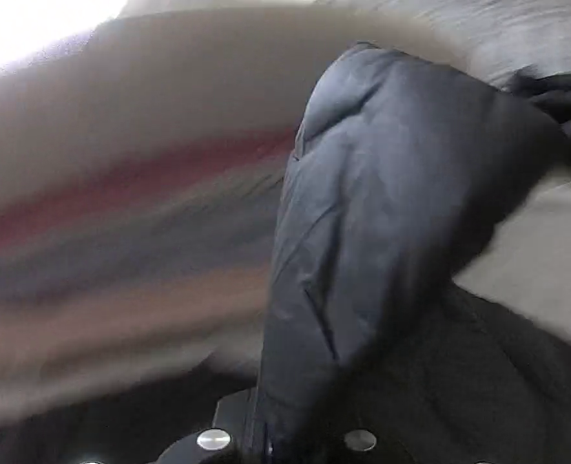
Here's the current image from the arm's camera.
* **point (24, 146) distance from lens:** 46.4cm
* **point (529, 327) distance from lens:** 31.6cm
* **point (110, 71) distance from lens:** 46.8cm
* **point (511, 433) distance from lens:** 21.9cm
